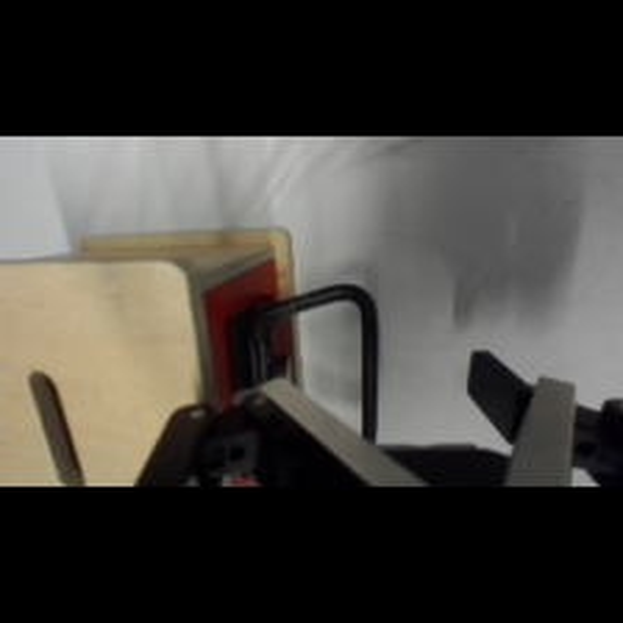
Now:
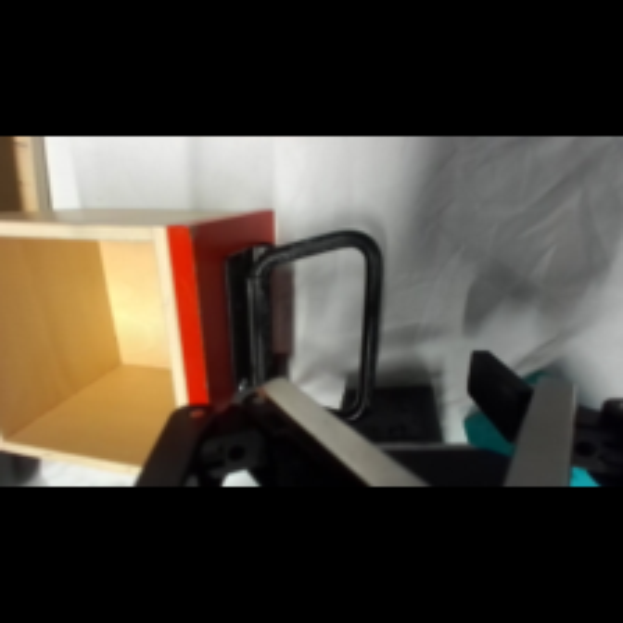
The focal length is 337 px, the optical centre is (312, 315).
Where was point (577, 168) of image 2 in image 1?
out of view
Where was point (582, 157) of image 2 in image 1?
out of view
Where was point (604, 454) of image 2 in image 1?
on the gripper
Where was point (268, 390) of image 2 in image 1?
on the gripper
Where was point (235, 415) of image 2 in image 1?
on the gripper
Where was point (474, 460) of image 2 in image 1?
on the gripper
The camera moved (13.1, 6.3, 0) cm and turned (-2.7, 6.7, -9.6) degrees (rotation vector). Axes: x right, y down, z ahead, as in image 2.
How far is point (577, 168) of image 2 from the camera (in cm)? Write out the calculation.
Same point in image 1: out of view, so can't triangulate
Estimated depth ≈ 15.2 cm
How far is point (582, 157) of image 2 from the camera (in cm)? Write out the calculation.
Same point in image 1: out of view, so can't triangulate
Estimated depth ≈ 15.0 cm
